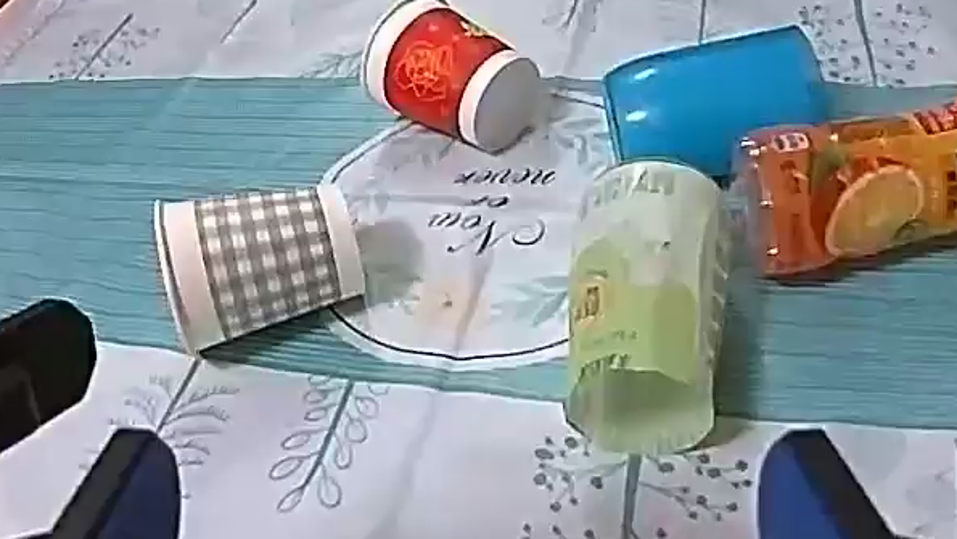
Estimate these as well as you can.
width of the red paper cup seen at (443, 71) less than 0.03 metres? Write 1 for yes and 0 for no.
0

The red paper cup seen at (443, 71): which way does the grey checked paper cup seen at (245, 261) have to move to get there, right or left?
right

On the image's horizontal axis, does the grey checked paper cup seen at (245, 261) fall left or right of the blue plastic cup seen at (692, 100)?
left

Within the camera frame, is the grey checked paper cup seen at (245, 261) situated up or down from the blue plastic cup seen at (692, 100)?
down

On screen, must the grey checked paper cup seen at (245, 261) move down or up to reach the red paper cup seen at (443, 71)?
up

